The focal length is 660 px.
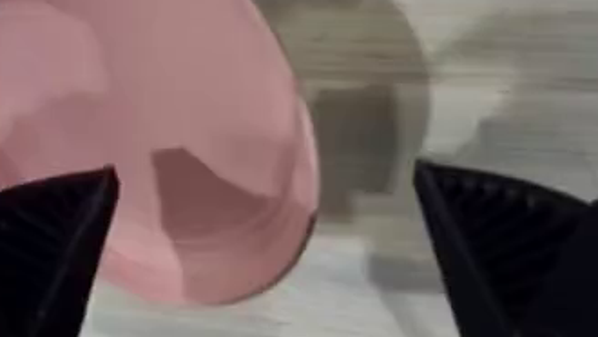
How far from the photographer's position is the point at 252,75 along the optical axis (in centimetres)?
20.2

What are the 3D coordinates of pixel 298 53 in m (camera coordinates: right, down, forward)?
(-0.001, -0.064, 0.362)

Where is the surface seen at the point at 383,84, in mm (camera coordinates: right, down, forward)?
(44, -45, 353)

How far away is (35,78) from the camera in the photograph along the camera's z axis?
24.6 cm

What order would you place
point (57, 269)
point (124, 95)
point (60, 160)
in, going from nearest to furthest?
point (57, 269) < point (124, 95) < point (60, 160)

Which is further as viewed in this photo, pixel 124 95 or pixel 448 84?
pixel 448 84

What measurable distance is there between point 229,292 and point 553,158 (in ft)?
0.63

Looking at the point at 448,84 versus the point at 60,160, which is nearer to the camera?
the point at 60,160

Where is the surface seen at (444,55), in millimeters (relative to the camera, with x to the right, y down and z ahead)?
(75, -59, 344)

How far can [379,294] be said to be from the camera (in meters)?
0.37

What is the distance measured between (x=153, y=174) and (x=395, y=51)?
0.16m

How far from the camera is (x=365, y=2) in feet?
1.15

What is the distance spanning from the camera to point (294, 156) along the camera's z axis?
0.676 ft

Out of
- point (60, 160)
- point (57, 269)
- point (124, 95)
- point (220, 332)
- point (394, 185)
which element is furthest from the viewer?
point (220, 332)

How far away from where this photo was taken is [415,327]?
0.37m

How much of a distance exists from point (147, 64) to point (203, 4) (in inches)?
1.47

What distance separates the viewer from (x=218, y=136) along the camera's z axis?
8.82 inches

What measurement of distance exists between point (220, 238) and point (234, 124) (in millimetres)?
47

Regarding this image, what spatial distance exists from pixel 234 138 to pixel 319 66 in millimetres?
150

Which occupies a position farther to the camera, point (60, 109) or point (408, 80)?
point (408, 80)

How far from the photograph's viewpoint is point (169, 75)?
22.2 cm

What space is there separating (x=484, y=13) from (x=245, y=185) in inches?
7.00

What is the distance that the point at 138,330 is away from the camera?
1.340 feet
